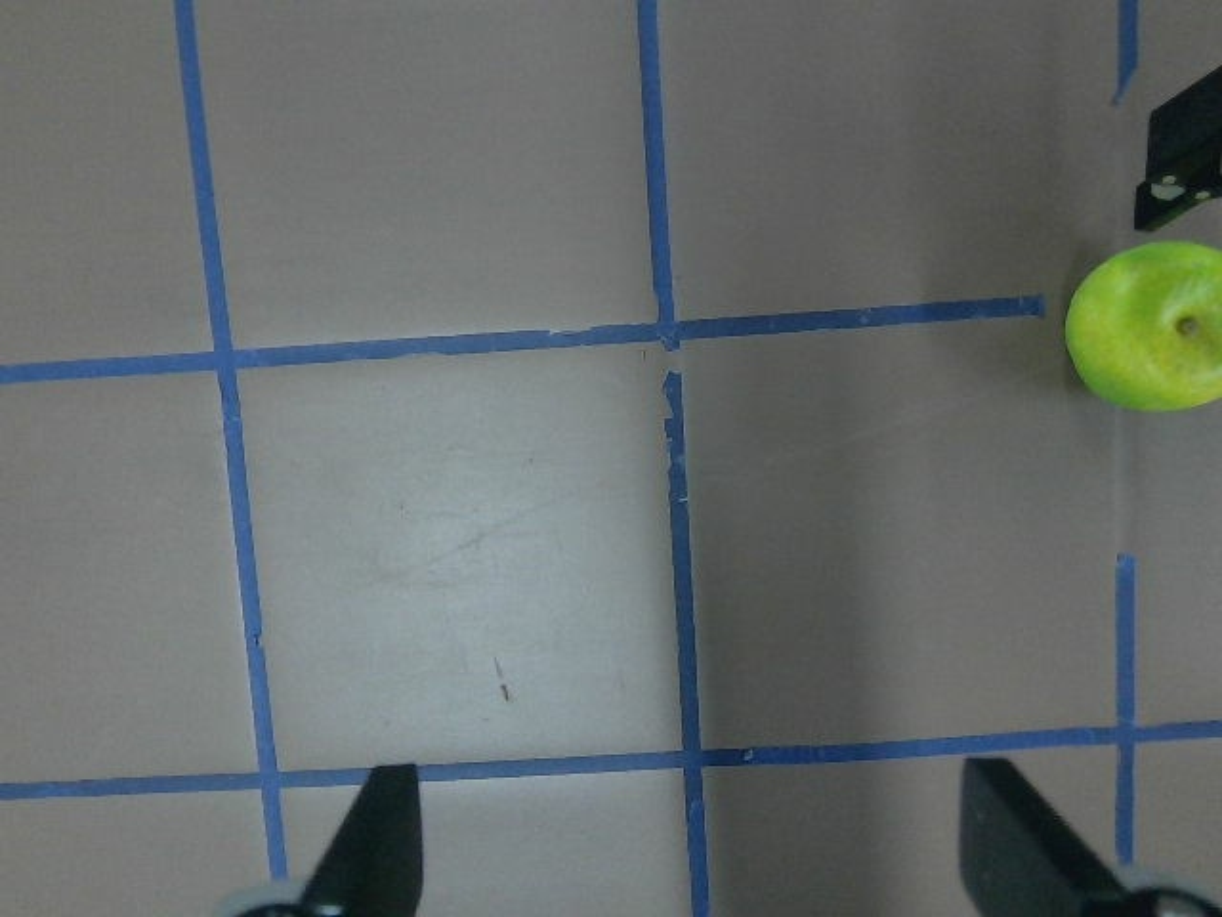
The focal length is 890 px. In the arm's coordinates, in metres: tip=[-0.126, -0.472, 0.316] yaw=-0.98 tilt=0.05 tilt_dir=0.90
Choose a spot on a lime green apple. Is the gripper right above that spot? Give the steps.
Lime green apple: at (1142, 323)
Spot straight below the gripper: (652, 527)
Error right in the image ≈ 0.221 m
Error up in the image ≈ 0.100 m
Image right, in the arm's axes = (cos(yaw), sin(yaw)) = (cos(-0.98), sin(-0.98)) = (0.557, -0.830)
Image up, in the arm's axes = (-sin(yaw), cos(yaw)) = (0.830, 0.557)
Move = error right × image right + error up × image up = 0.221 × (0.557, -0.830) + 0.100 × (0.830, 0.557) = (0.206, -0.128) m
Goal = tip + move = (-0.126, -0.472) + (0.206, -0.128) = (0.080, -0.600) m
Distance to move = √(0.206² + (-0.128)²) = 0.243 m
Lined up (within 0.02 m)? 0.243 ≥ 0.02, so no
